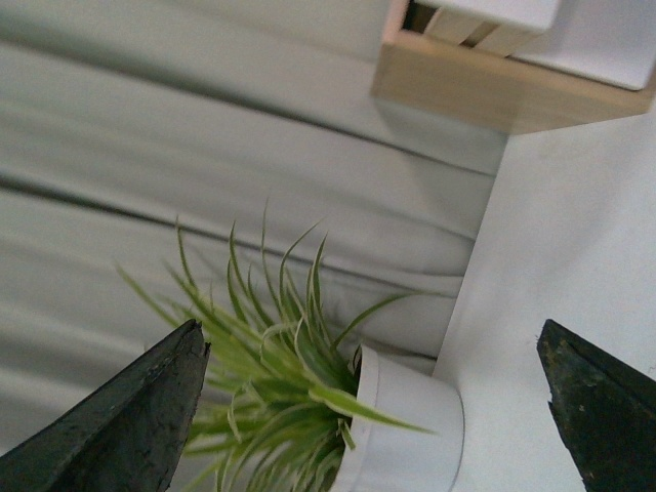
### whether the point at (309, 158) is farther from the viewer than the point at (627, 397)
Yes.

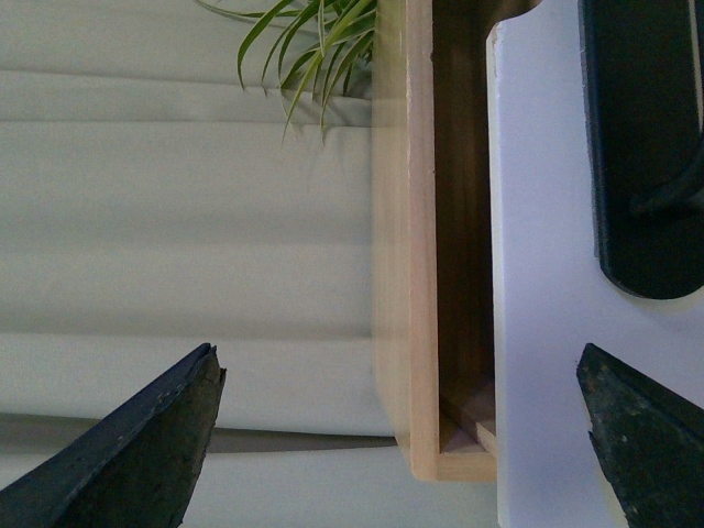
### whether the point at (294, 45) is farther from the viewer than the point at (660, 509)
Yes.

